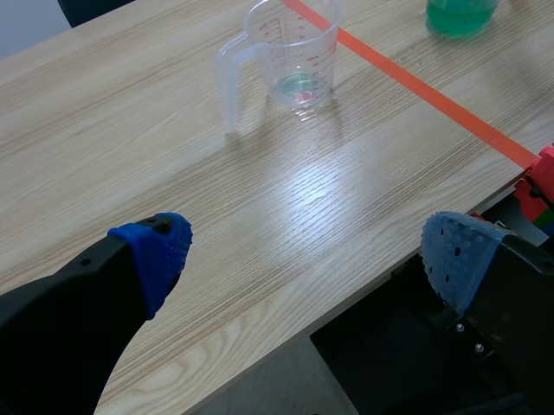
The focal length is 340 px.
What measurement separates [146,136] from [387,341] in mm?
401

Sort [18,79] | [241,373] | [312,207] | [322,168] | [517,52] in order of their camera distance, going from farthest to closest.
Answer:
[18,79] → [517,52] → [322,168] → [312,207] → [241,373]

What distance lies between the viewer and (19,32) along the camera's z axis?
2.273ft

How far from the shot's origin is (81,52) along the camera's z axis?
0.50 meters

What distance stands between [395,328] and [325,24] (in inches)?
15.11

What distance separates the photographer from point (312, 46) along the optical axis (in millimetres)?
302

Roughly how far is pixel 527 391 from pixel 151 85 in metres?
0.47

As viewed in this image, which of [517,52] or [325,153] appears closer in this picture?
[325,153]

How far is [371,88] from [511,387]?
0.39 meters

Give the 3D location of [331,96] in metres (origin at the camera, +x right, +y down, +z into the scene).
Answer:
(0.057, -0.132, 0.378)

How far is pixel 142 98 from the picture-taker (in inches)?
16.66

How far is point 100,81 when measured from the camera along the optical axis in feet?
1.49

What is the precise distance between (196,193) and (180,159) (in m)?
0.05

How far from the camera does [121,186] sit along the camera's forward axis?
35.3 cm

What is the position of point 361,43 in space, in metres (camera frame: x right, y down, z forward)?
(0.101, -0.212, 0.418)

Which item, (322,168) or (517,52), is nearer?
(322,168)

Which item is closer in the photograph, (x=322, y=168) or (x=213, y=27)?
(x=322, y=168)

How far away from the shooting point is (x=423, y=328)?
17.85 inches

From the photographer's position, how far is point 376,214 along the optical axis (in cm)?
29.5

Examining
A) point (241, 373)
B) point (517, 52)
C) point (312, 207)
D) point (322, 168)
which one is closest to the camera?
point (241, 373)

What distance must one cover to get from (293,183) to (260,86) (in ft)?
0.49

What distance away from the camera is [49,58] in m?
0.50

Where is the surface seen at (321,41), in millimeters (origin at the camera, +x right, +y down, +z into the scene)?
(38, -155, 303)
